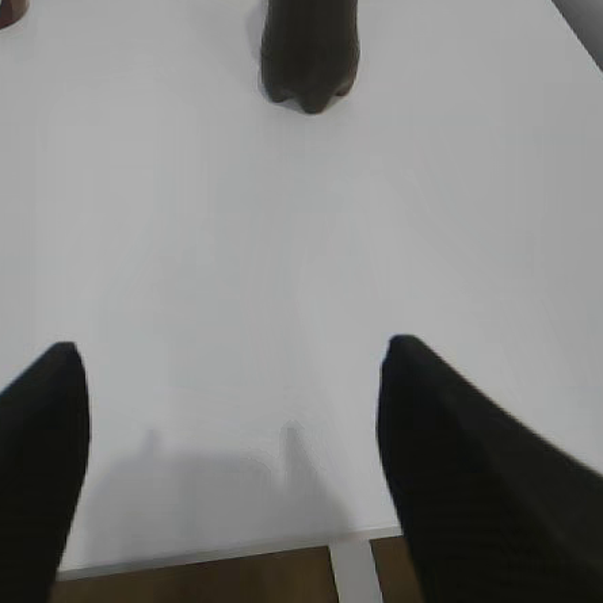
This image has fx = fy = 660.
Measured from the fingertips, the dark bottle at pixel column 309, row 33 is 28.1 cm away.
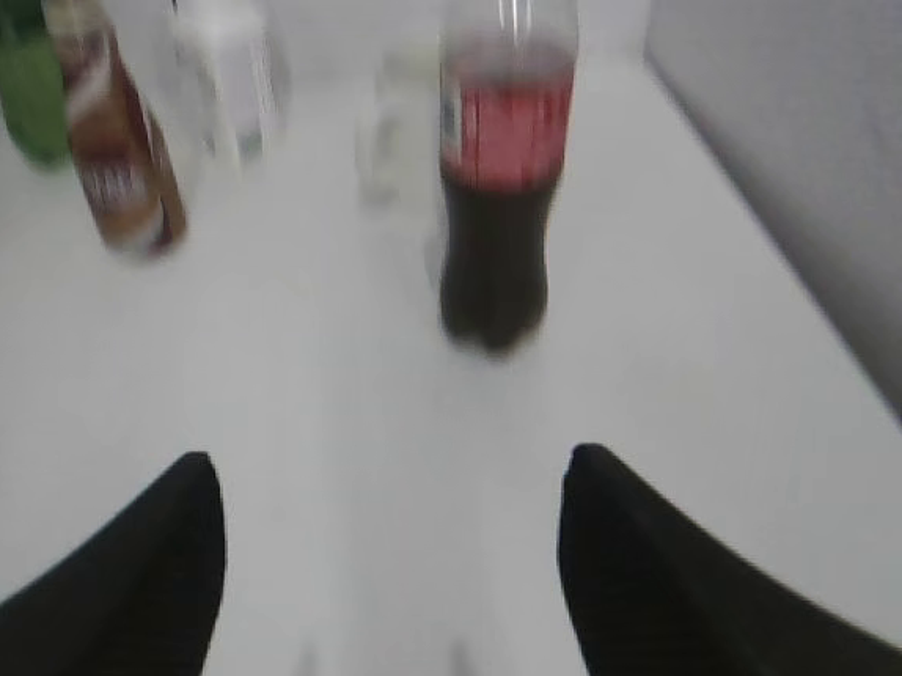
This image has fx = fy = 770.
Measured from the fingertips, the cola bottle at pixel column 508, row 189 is 24.0 cm away.
